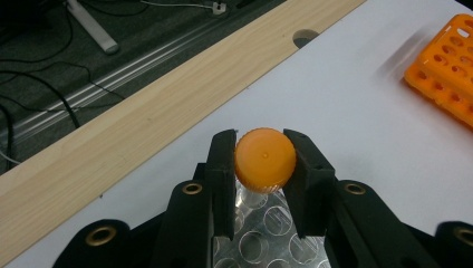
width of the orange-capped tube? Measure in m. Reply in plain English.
0.021 metres wide.
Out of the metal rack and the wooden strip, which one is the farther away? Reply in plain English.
The wooden strip is the more distant one.
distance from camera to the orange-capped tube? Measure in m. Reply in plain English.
I'd say 0.083 metres.
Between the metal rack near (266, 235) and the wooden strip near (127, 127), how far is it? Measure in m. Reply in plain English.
Around 0.213 metres.
